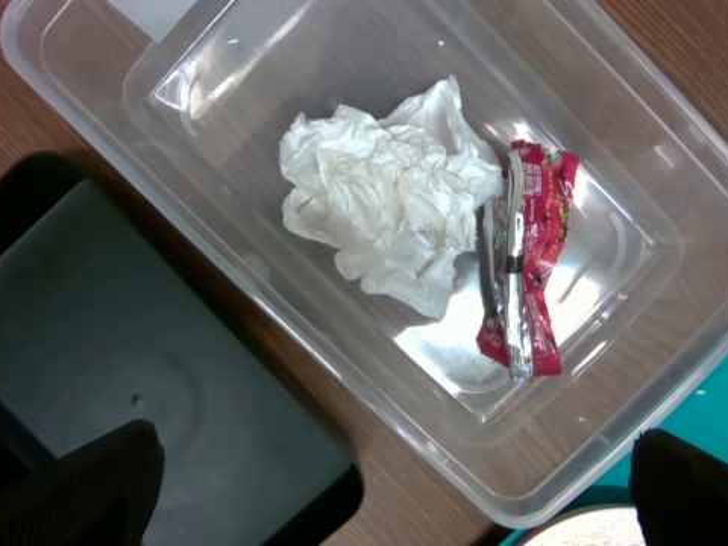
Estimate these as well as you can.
The 3D distance between the red-and-white wrapper at (528, 260) and the crumpled napkin at (384, 197) comes to 8.8cm.
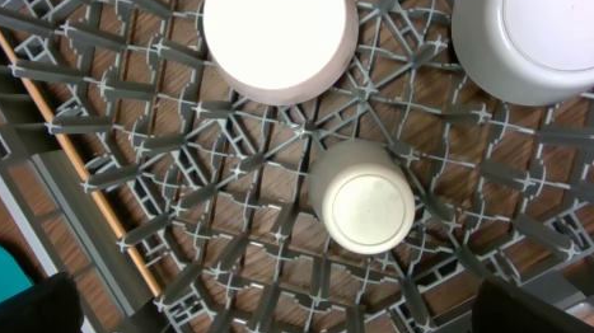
The 3D distance between the surface at (146, 28) and the small white cup at (361, 205) comes to 26.2cm.
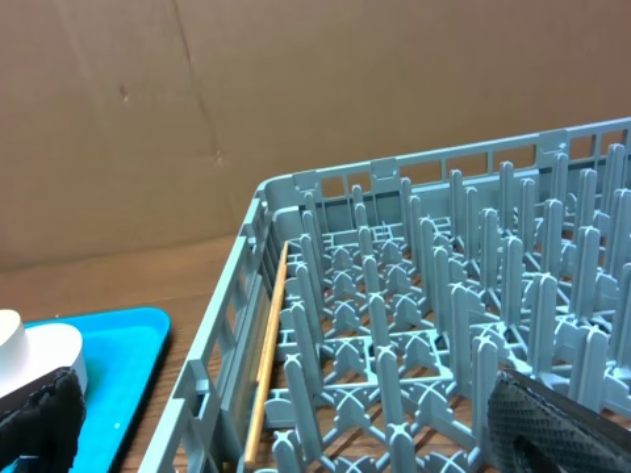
The 3D distance between the cardboard wall at (132, 132) and the grey dish rack at (459, 330) comes to 48.8cm.
